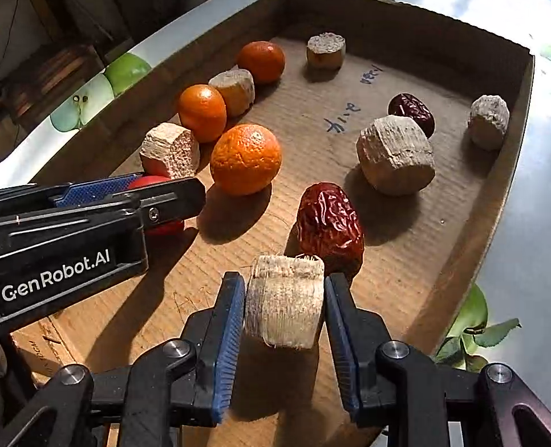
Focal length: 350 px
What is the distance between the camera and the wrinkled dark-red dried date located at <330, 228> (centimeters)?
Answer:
It's roughly 13.4 cm from the lens.
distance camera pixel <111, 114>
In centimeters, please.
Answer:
The depth is 19.3 cm.
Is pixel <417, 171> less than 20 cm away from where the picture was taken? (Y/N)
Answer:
Y.
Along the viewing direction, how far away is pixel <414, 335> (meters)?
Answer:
Depth: 0.122 m.
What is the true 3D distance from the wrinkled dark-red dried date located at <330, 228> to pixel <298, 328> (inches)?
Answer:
roughly 1.7 in
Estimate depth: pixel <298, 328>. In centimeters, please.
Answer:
Maybe 11.0 cm.
